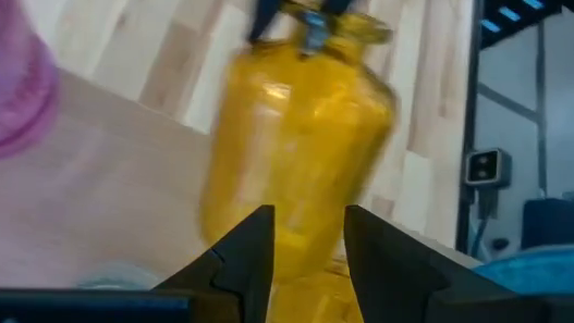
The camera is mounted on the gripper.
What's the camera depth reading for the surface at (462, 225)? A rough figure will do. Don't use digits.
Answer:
Forty-six centimetres.
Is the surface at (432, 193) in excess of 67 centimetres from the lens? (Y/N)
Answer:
N.
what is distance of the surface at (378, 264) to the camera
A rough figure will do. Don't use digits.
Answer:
Eight centimetres.
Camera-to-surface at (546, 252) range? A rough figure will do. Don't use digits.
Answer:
Twenty centimetres.
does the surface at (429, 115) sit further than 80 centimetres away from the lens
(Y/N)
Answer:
N.
